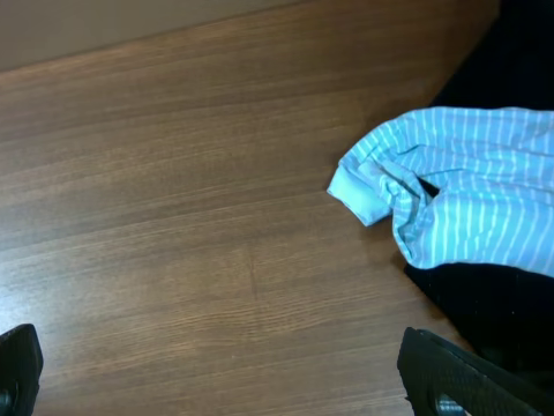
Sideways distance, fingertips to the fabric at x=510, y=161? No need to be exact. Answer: right by 25 cm
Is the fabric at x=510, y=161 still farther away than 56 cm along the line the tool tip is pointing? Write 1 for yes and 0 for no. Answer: 0
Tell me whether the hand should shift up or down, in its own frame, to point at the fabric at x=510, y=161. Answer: down
